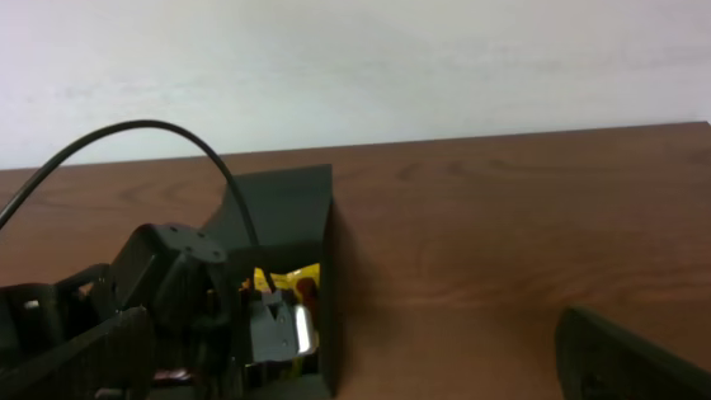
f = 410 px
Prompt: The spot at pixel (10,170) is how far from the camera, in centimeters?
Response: ~89.8 centimeters

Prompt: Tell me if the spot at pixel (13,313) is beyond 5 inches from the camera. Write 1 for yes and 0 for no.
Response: 1

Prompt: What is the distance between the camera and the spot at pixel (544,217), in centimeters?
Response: ~63.7 centimeters

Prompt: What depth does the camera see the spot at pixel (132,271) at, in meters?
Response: ~0.287 meters

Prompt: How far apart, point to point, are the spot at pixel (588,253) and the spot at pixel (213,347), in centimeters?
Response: ~50.9 centimeters

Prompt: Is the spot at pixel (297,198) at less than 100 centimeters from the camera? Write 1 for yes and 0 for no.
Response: 1

